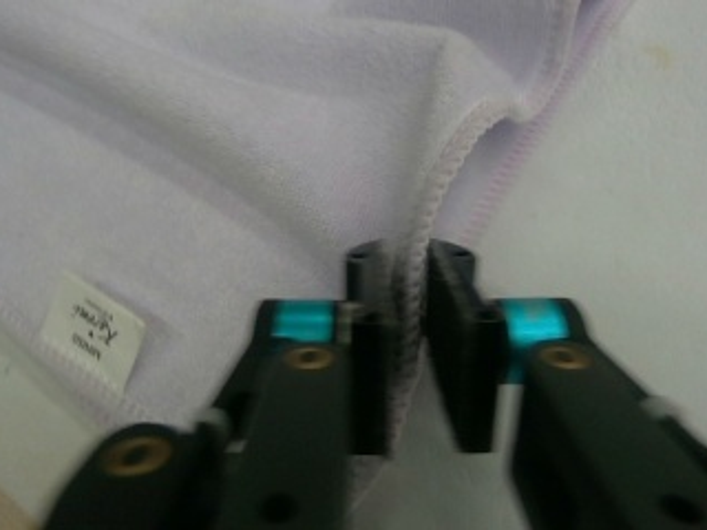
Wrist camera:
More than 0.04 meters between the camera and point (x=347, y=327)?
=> yes
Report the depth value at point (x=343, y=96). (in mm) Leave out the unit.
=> 146
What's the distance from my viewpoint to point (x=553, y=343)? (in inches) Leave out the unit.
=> 2.8
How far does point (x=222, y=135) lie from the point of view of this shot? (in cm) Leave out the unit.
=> 14.3
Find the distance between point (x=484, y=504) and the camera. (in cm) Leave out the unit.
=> 9.7
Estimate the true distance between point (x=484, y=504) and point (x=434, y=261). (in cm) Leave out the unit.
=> 5.0
